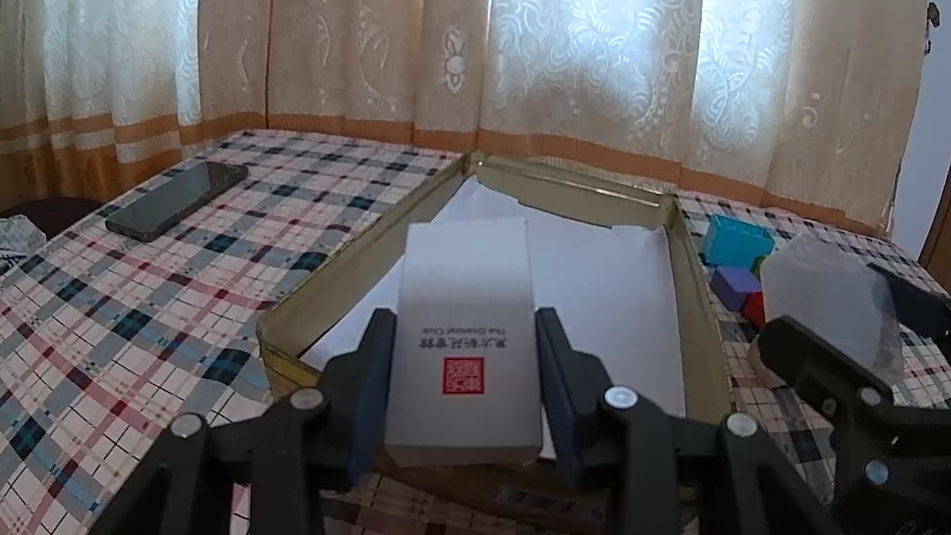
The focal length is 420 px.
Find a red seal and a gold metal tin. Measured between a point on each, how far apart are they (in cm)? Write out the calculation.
Red seal: at (464, 376), depth ≈ 10.2 cm
Gold metal tin: at (699, 293), depth ≈ 21.5 cm
Offset in the image plane ≈ 14.0 cm
Depth offset = 21.5 - 10.2 = 11.3 cm
Straight-line distance = sqrt(offset in the image plane^2 + depth offset^2) = sqrt(14.0^2 + 11.3^2) = 18.0 cm
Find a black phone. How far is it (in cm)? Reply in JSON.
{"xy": [174, 201], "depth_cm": 31.9}
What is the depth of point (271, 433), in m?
0.064
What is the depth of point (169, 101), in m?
0.538
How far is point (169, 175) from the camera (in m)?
0.387
